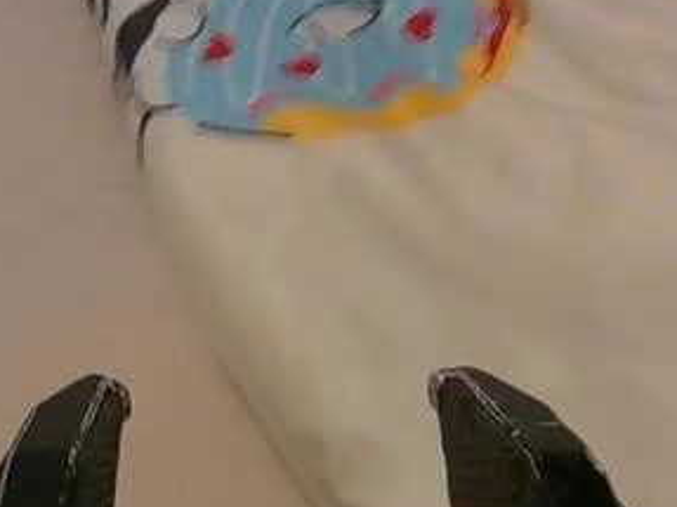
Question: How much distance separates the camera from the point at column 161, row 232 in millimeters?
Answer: 347 millimetres

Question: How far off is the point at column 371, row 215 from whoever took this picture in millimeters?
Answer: 314 millimetres

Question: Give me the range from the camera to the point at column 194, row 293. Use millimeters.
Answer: 333 millimetres

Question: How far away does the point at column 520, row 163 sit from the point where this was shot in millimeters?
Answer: 334 millimetres

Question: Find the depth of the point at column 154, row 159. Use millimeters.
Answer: 342 millimetres

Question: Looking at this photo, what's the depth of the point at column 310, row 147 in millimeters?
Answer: 330 millimetres

